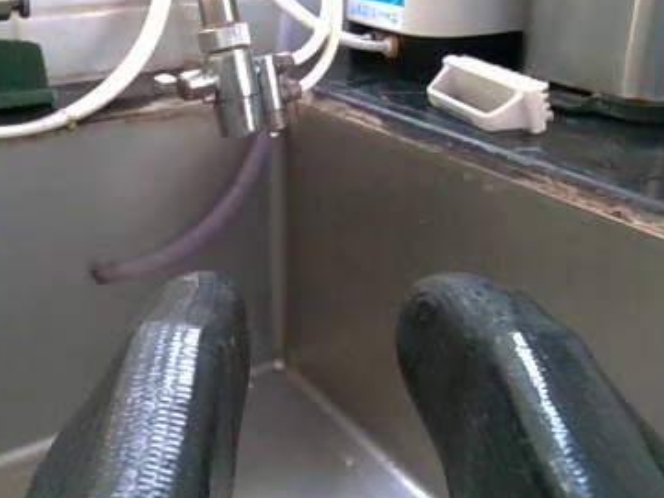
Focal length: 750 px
What's the distance from my viewpoint to the spot at (x=30, y=204), in inches? Just the number. -> 16.1
Please report the distance between the lens and the spot at (x=401, y=157). Use inches. Just the number. -> 15.5
What's the depth to the spot at (x=8, y=15), in inches? Just the number. -> 15.3
Say how far the spot at (x=30, y=204) is from the spot at (x=234, y=215). Use inches. Just the number. -> 5.3
How much distance separates the camera from the spot at (x=148, y=193), in inches? Just the number. -> 17.7
Which is closer to where the photo was taken from, the spot at (x=234, y=215) or the spot at (x=328, y=41)? -> spot at (x=328, y=41)
